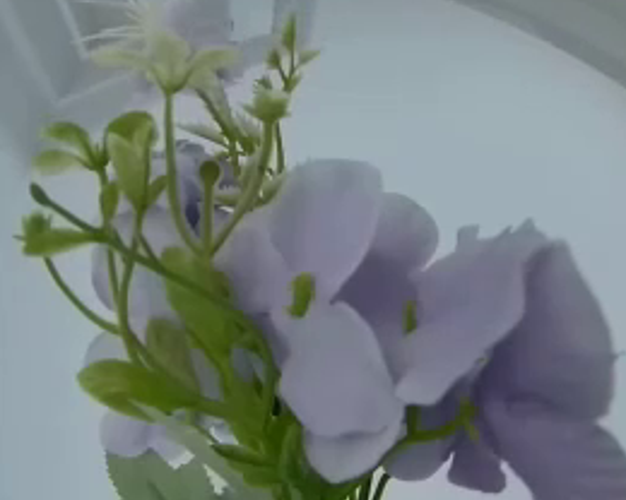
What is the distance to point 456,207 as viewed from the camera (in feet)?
2.489

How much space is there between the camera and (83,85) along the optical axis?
2.480 ft

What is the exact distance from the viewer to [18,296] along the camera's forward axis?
52.5 centimetres

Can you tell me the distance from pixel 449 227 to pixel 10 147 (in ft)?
2.849

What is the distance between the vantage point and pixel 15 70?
578mm

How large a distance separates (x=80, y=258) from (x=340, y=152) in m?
0.535

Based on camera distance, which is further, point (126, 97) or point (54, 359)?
point (126, 97)

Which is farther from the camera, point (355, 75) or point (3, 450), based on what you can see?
point (355, 75)

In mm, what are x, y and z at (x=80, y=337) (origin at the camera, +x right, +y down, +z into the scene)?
(-381, 126, 516)

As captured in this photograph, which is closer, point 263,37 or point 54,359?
point 54,359

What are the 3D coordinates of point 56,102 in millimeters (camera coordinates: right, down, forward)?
(-553, -362, 718)

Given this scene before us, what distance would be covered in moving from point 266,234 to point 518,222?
0.834 metres

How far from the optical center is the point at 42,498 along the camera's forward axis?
1.279ft

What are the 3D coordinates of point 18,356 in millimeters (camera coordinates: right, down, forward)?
(-494, 150, 481)

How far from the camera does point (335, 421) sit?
0.077 metres

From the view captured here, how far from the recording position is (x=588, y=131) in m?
1.024

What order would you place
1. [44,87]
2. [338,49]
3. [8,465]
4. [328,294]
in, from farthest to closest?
[338,49]
[44,87]
[8,465]
[328,294]

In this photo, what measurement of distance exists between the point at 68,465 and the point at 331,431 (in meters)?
0.590

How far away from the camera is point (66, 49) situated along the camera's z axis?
733 millimetres

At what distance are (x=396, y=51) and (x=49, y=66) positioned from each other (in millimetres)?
823

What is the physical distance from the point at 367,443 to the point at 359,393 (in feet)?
0.043

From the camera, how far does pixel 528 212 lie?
0.801 meters

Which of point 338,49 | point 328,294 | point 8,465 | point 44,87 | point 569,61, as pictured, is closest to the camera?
point 328,294
